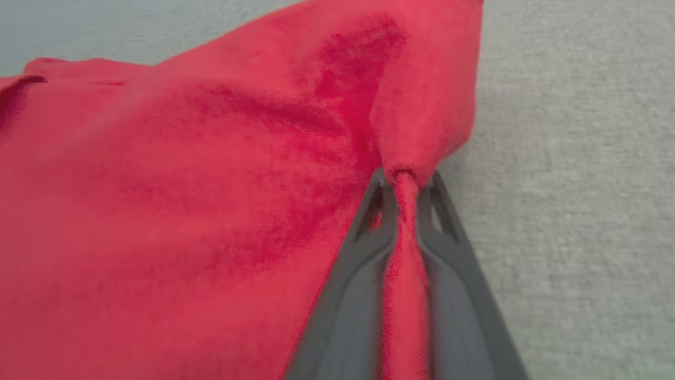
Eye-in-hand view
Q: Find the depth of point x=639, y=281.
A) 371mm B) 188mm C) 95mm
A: C)
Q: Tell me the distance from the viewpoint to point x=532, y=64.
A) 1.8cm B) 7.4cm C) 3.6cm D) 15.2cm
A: D)
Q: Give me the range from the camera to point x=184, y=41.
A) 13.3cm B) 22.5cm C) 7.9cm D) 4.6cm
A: B)
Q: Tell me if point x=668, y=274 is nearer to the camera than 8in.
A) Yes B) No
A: A)
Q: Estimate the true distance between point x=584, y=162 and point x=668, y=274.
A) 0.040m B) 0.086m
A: A)
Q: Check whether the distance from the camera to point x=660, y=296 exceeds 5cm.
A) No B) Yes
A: B)
